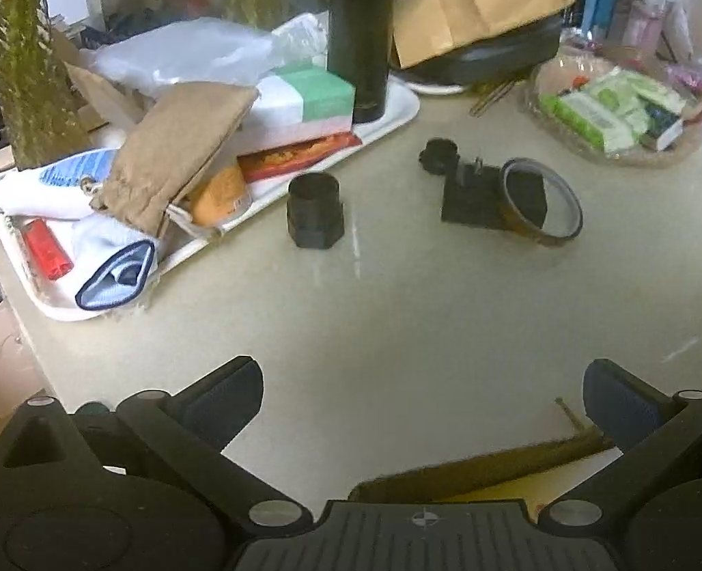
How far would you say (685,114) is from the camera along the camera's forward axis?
515mm

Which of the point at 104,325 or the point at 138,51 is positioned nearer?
the point at 104,325

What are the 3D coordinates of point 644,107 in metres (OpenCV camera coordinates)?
(0.334, -0.203, 0.486)

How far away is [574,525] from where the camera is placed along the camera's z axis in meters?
0.055

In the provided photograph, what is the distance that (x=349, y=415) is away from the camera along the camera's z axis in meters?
0.303

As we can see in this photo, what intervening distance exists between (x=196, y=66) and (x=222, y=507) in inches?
17.68

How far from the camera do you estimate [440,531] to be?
5.8 cm

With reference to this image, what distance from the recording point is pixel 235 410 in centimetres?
12.5

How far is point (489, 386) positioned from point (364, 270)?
0.129 m

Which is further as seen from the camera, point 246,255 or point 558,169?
point 558,169

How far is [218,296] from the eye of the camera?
36.5 cm

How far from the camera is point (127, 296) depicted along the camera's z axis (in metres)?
0.322

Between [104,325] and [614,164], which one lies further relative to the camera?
[614,164]

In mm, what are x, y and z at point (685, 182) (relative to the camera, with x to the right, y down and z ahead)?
(365, -110, 461)

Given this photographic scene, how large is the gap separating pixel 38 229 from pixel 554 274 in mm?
444

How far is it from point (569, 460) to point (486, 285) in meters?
0.180

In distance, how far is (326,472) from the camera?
27.9cm

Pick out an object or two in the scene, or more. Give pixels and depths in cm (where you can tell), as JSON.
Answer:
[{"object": "thin ring", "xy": [543, 203]}, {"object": "tissue pack", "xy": [299, 102], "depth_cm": 42.9}, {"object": "black cylinder", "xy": [316, 220], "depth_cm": 37.5}, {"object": "flask", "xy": [364, 10], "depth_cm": 42.5}, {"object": "cardboard box", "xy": [565, 457], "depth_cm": 21.1}, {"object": "black block", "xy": [471, 201], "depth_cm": 39.6}]
